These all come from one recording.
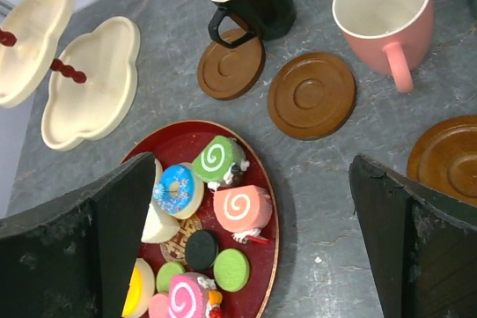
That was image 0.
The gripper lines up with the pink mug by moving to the right.
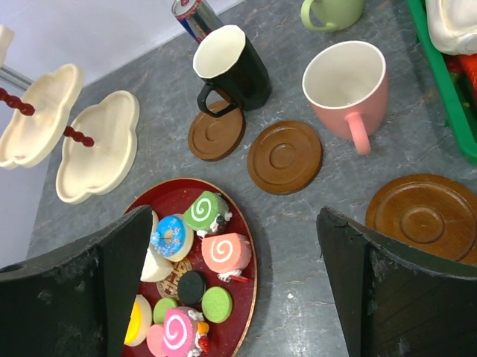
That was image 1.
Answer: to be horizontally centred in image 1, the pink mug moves left.
